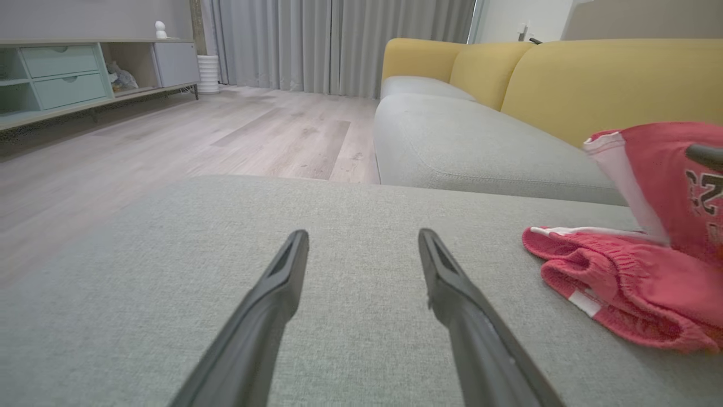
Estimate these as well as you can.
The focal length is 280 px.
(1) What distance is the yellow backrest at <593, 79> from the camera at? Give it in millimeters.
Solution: 856 mm
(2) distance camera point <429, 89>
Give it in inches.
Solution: 72.0 in
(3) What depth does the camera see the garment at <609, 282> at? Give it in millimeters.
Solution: 192 mm
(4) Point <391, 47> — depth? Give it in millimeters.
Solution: 2505 mm
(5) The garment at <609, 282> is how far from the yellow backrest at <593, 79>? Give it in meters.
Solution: 1.002 m
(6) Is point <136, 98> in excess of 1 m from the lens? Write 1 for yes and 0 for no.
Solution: 1
